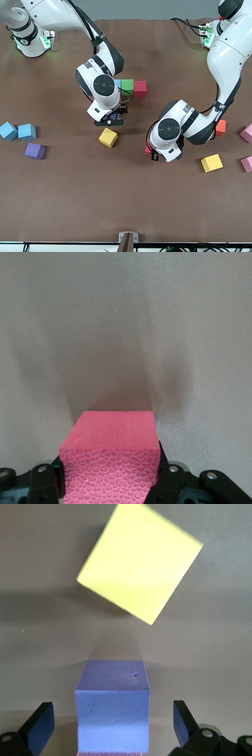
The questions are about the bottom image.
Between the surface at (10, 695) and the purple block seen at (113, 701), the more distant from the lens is the surface at (10, 695).
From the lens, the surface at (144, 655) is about 8.4 in away.
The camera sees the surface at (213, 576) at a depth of 7.6 in.
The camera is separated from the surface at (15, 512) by 7.0 in.
